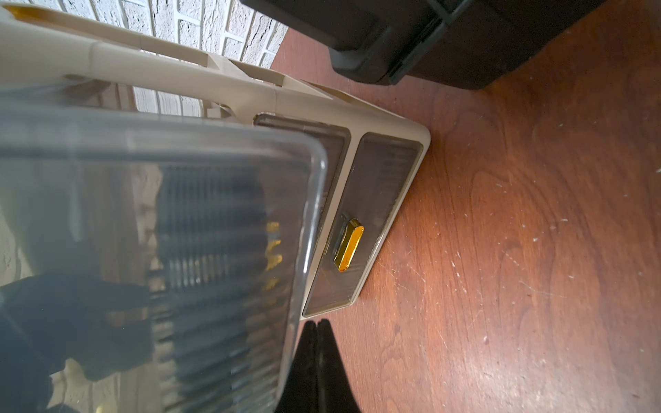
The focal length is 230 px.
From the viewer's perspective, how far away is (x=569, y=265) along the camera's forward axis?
0.413 feet

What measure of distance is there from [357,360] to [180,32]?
65.5 centimetres

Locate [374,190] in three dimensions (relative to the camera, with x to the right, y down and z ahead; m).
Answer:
(0.043, -0.010, 0.187)

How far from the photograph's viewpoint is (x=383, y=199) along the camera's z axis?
0.20 metres

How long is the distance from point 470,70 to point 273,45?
515mm

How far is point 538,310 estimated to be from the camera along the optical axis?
0.452ft

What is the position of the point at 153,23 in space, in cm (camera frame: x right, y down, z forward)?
(-34.1, -34.2, 47.3)

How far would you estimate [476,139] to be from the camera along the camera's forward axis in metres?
0.17

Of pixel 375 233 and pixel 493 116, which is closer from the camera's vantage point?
pixel 493 116

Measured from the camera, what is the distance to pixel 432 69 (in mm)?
118

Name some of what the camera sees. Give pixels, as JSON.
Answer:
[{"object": "pulled-out clear drawer", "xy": [214, 143]}]

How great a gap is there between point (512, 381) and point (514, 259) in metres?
0.07

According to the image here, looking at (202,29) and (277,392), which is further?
(202,29)

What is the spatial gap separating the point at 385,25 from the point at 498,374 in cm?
20.8

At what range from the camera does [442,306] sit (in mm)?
189

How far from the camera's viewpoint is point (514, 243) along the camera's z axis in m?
0.15

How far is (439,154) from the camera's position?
189 mm

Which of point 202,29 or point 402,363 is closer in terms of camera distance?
point 402,363
